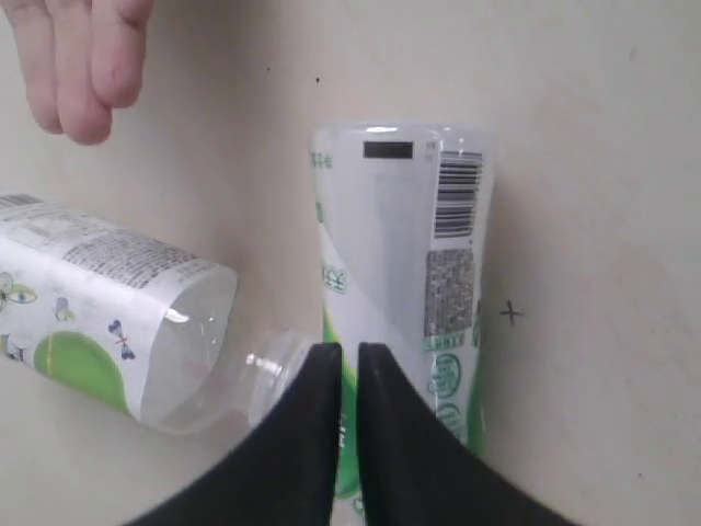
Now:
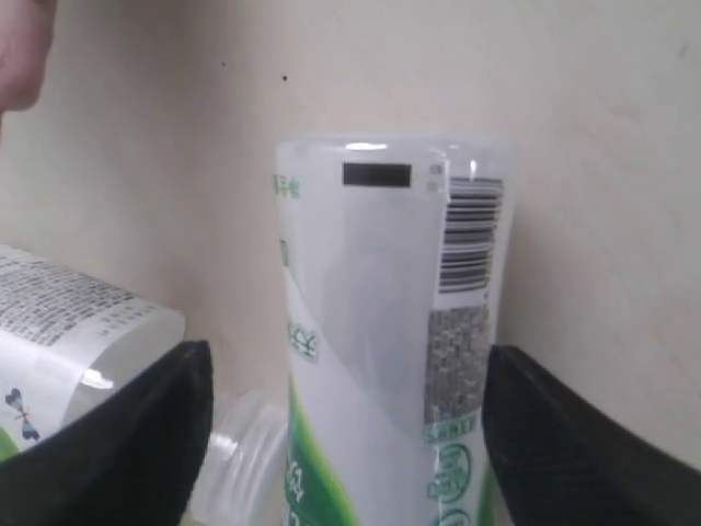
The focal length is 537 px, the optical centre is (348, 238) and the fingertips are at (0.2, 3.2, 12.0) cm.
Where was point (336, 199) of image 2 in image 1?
[359, 169]
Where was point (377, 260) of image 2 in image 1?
[389, 213]
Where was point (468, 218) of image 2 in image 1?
[455, 182]
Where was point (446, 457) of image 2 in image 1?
[441, 363]
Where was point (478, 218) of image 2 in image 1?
[463, 182]
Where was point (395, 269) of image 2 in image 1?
[402, 219]
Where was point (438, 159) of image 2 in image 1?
[433, 138]
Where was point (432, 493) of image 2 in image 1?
[430, 389]
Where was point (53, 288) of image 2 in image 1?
[137, 248]
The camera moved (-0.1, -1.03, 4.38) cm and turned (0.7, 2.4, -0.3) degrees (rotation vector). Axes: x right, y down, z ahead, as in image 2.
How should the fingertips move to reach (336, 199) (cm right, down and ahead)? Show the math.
Same point in image 1: (359, 169)
Lens distortion: small
Without the rotation = (359, 169) rotated by (-0.7, -2.4, 0.3) degrees = (337, 176)
Shift in y = 176 - 199 = -23 px
Pixels from centre = 176 - 238 = -62 px
Depth = (focal length * move down - pixels from centre * move ahead) / shift = (537 * (-1.03) - (-62) * 4.38) / (-23) = (-553.11 - (-271.56)) / (-23) = -281.55 / (-23) = 12.2 cm
Right of the camera = (x - centre x) * depth / focal length = (336 - 348) * 12.2 / 537 = -0.3 cm
Down from the camera = (y - centre y) * depth / focal length = (199 - 238) * 12.2 / 537 = -0.9 cm
Offset = (right, down, depth) - fingertips = (-0.3, -0.9, 12.2) - (0.2, 3.2, 12.0) = (-0.5, -4.1, 0.2) cm
Between the fingers? no
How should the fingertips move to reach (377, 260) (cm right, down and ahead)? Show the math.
Same point in image 1: (389, 213)
Lens distortion: small
Without the rotation = (389, 213) rotated by (-0.7, -2.4, 0.3) degrees = (367, 220)
Shift in y = 220 - 260 = -40 px
Pixels from centre = 220 - 238 = -18 px
Depth = (focal length * move down - pixels from centre * move ahead) / shift = (537 * (-1.03) - (-18) * 4.38) / (-40) = (-553.11 - (-78.84)) / (-40) = -474.27 / (-40) = 11.9 cm
Right of the camera = (x - centre x) * depth / focal length = (377 - 348) * 11.9 / 537 = 0.6 cm
Down from the camera = (y - centre y) * depth / focal length = (260 - 238) * 11.9 / 537 = 0.5 cm
Offset = (right, down, depth) - fingertips = (0.6, 0.5, 11.9) - (0.2, 3.2, 12.0) = (0.4, -2.7, -0.1) cm
Between the fingers? no
